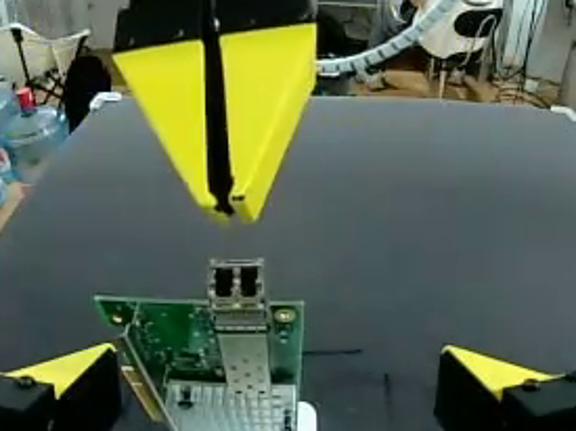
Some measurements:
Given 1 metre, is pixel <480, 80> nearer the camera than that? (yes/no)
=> No
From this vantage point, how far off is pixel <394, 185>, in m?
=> 0.421 metres
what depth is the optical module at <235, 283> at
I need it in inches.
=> 5.1 inches
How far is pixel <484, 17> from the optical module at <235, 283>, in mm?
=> 1881 millimetres
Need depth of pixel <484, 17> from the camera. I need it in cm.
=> 158.3 centimetres
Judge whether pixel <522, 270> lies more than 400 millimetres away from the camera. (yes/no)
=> No
